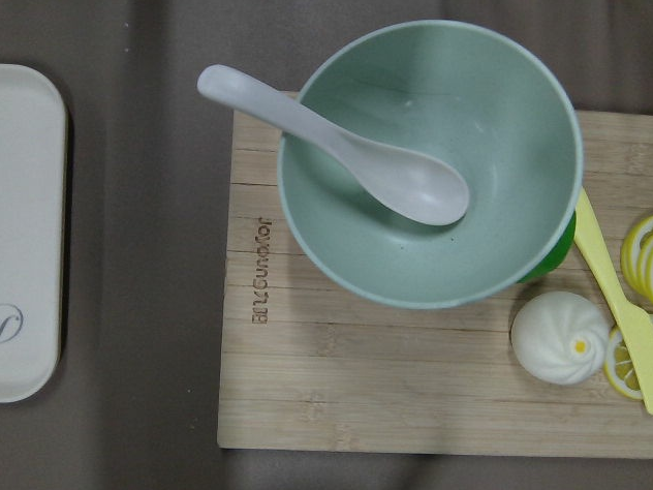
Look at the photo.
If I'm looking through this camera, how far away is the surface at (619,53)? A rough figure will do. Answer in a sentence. Along the camera's viewing axis, the surface at (619,53) is 34 centimeters out.
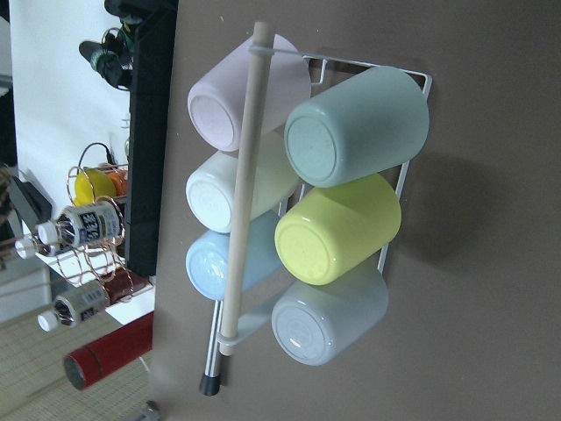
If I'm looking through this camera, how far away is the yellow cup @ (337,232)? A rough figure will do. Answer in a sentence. Along the camera's viewing axis, the yellow cup @ (337,232) is 27 centimeters out.
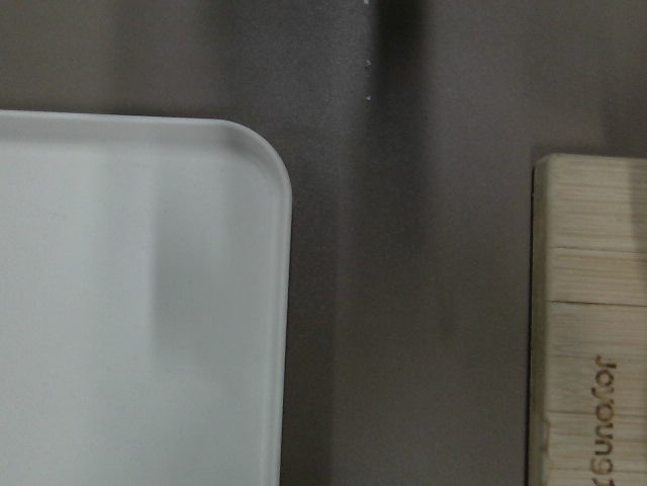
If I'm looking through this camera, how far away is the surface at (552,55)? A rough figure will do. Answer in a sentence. Along the camera's viewing axis, the surface at (552,55) is 22 centimeters out.
